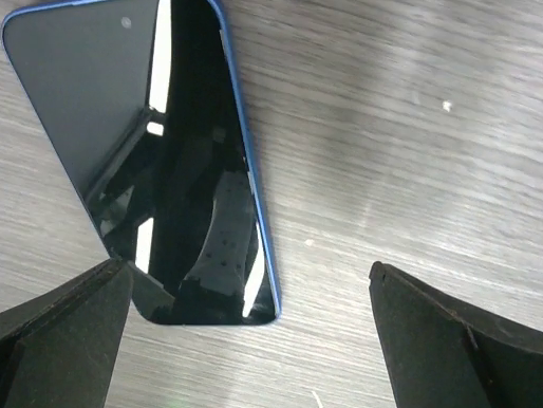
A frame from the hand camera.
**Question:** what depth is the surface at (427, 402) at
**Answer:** 10.1 centimeters

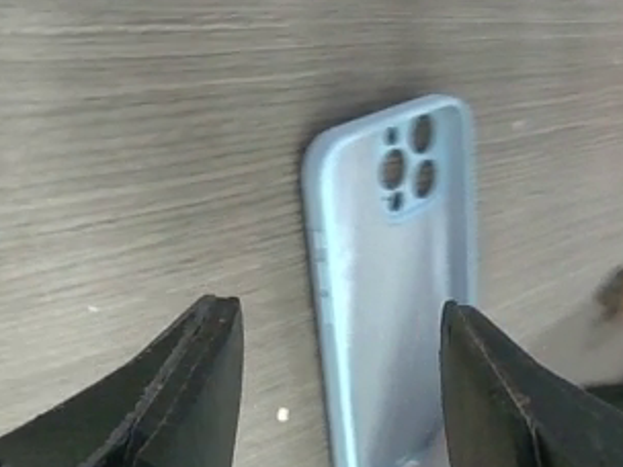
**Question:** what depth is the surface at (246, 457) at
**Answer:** 29.5 centimeters

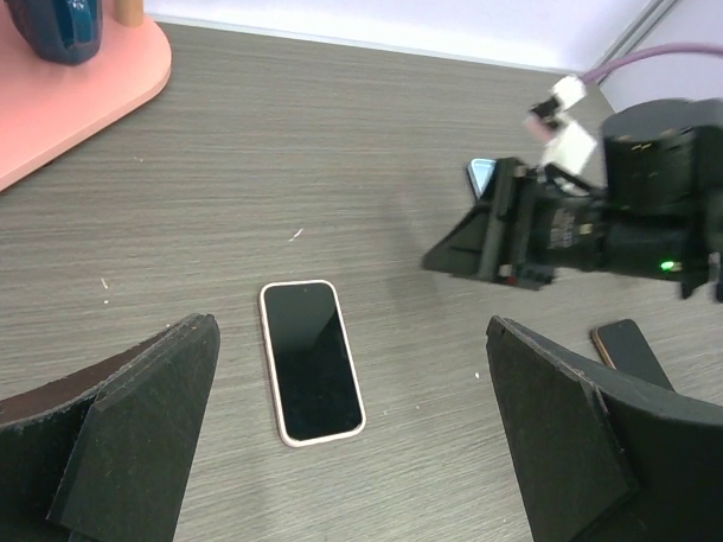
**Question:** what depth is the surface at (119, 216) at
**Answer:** 43.6 centimeters

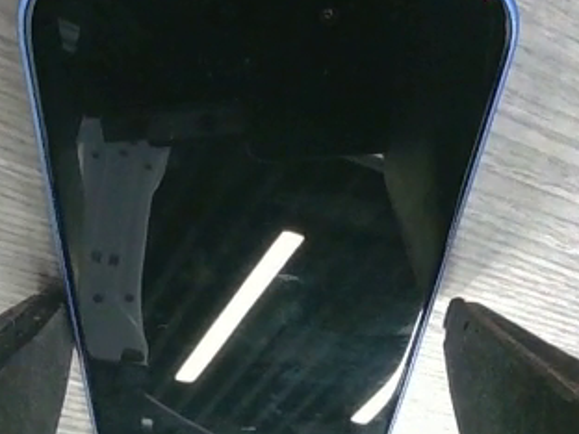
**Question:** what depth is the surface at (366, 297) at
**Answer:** 14.1 centimeters

